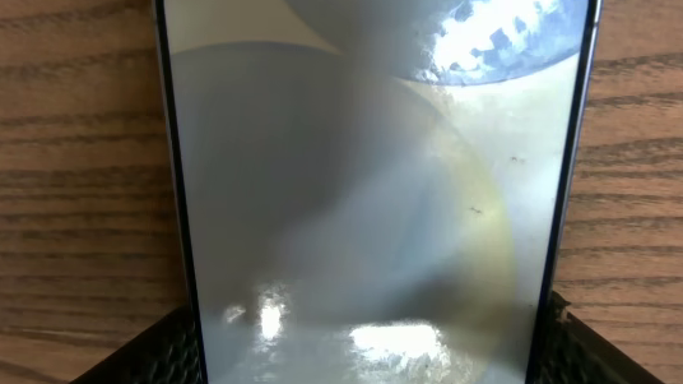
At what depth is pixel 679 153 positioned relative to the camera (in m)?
0.084

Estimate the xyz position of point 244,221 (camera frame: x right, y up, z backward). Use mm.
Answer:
(-18, -5, -79)

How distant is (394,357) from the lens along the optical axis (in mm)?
88

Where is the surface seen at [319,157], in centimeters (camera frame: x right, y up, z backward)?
(-0.4, 0.6, -7.4)

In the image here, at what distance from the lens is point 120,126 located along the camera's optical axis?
8.4 centimetres

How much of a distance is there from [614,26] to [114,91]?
98 millimetres

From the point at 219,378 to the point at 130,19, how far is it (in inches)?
3.00

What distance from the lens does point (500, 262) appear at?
0.079m

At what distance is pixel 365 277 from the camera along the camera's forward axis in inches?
3.21

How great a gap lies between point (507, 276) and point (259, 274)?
4.9 cm

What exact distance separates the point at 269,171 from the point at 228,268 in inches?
0.86

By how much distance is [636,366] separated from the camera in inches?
2.74

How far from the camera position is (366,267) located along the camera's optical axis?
0.081 metres

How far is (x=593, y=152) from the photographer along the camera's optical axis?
84mm

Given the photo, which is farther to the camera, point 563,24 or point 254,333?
point 254,333

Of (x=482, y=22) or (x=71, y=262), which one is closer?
(x=482, y=22)

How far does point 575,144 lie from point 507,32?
2.5 centimetres

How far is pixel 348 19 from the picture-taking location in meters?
0.067

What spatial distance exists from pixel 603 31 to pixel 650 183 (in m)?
0.034

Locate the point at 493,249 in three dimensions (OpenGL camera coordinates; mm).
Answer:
(29, -11, -79)
